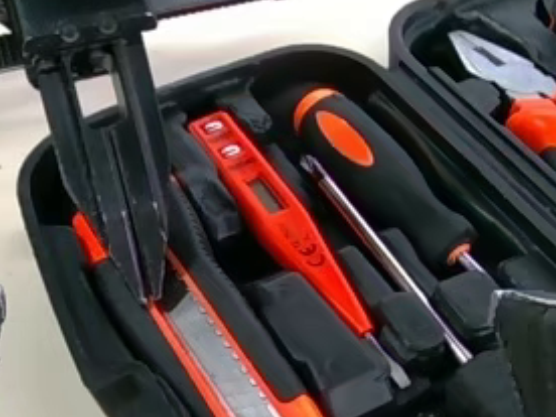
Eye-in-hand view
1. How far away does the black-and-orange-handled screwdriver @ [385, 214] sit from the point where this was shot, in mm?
Roughly 266 millimetres.
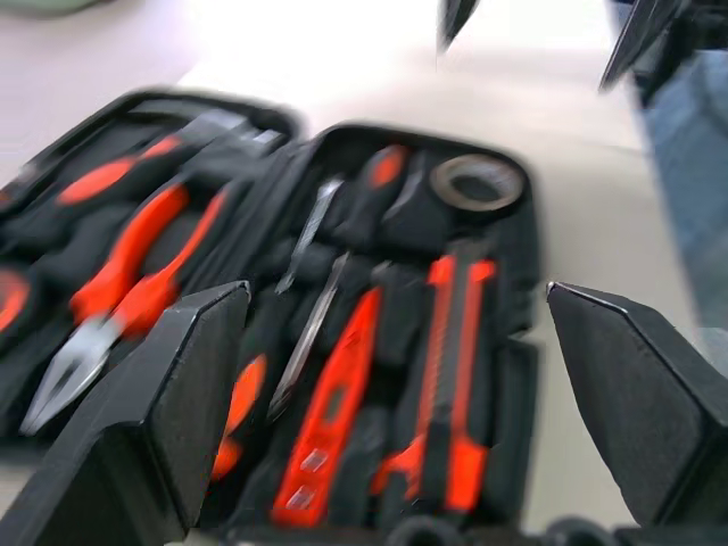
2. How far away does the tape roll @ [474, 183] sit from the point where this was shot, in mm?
Roughly 271 millimetres.
